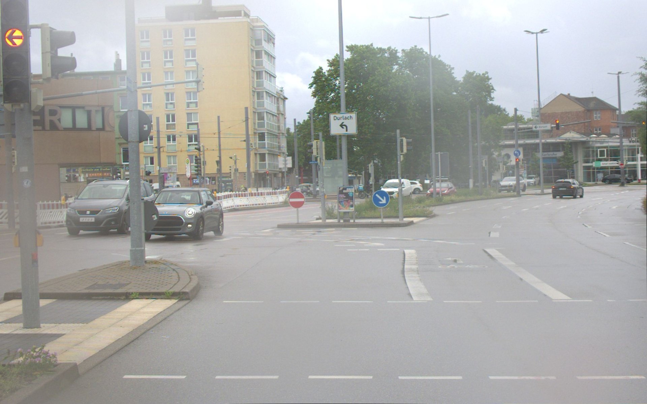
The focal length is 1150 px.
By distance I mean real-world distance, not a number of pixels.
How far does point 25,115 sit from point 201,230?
18568mm

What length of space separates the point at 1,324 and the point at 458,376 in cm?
556

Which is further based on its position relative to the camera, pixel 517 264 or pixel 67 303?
pixel 517 264

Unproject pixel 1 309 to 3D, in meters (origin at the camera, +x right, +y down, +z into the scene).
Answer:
(-3.90, 1.36, 14.10)

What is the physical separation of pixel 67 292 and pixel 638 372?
8409 mm

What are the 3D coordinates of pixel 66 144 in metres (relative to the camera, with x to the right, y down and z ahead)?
(-13.90, -2.91, 63.02)

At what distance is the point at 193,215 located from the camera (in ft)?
105

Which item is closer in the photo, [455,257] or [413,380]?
[413,380]

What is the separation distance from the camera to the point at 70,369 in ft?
29.1

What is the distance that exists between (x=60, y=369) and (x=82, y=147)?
56251mm

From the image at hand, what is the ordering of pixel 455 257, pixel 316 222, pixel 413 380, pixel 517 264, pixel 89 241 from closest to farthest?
pixel 413 380 → pixel 517 264 → pixel 455 257 → pixel 89 241 → pixel 316 222

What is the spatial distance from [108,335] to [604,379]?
5139 mm

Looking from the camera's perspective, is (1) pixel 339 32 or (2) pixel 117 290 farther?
(1) pixel 339 32

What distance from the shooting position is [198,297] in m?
15.1

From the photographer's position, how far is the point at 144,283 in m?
16.6

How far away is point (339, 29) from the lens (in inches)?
1584

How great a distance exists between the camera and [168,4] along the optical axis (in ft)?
40.2

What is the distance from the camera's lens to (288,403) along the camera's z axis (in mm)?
8076

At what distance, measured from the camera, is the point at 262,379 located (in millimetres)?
9015

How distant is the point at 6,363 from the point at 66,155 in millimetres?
54403

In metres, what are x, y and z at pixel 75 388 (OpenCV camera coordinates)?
(-1.85, 1.43, 8.70)

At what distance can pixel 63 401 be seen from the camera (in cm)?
822

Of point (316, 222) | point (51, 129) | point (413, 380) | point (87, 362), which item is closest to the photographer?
point (413, 380)
